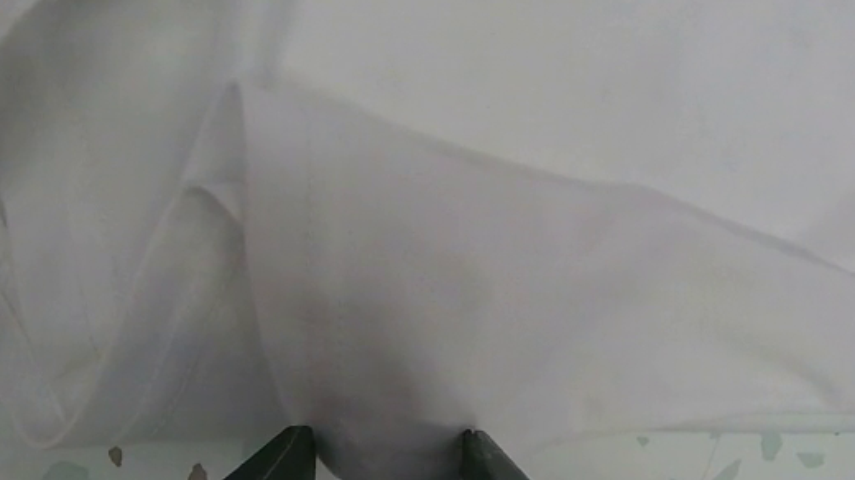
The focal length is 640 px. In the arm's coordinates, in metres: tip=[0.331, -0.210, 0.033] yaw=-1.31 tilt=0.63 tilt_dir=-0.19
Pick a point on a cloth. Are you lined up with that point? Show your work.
Cloth: at (390, 193)
Going straight down, the gripper lands at: (368, 415)
Offset right in the image ≈ 0.006 m
Offset up in the image ≈ 0.055 m
Image right, in the arm's axes = (cos(yaw), sin(yaw)) = (cos(-1.31), sin(-1.31)) = (0.258, -0.966)
Image up, in the arm's axes = (-sin(yaw), cos(yaw)) = (0.966, 0.258)
Move = offset right × image right + offset up × image up = 0.006 × (0.258, -0.966) + 0.055 × (0.966, 0.258) = (0.055, 0.008) m
New position = tip + move = (0.331, -0.210) + (0.055, 0.008) = (0.386, -0.202) m
Length of the move = √(0.055² + 0.008²) = 0.056 m
Lined up (within 0.02 m)? 0.056 ≥ 0.02, so no
